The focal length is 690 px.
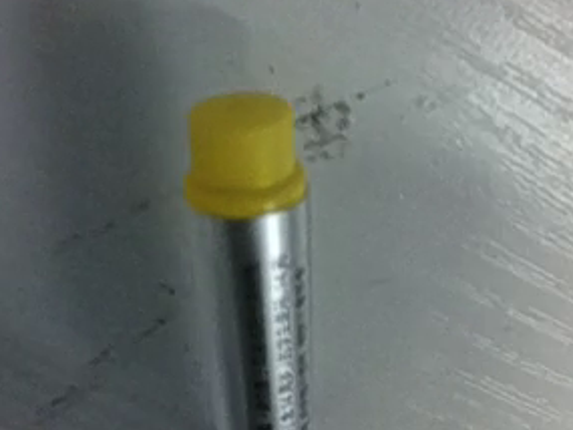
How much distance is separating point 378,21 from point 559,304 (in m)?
0.04

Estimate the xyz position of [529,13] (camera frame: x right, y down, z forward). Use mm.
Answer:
(26, -21, 68)

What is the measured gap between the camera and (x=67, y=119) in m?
0.08

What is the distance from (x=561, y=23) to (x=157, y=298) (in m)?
0.06

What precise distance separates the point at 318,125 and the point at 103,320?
3.9 cm

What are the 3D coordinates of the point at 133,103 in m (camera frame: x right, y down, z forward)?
(-0.017, -0.012, 0.075)

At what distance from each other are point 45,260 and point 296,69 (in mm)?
41

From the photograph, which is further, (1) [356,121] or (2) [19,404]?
(2) [19,404]

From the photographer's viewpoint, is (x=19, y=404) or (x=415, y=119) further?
(x=19, y=404)

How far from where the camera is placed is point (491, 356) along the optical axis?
0.288 ft

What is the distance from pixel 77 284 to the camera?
0.284 feet

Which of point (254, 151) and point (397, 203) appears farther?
point (397, 203)

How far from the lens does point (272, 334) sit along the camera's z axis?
6.4cm

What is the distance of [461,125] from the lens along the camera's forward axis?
7.4cm

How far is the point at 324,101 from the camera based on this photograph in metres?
0.07

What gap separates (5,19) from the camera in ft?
0.23

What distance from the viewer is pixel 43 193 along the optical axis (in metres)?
0.08

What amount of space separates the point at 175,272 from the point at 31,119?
0.03 metres

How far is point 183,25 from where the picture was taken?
7.1 centimetres

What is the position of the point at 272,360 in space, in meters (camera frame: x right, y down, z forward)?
(-0.001, 0.014, 0.065)
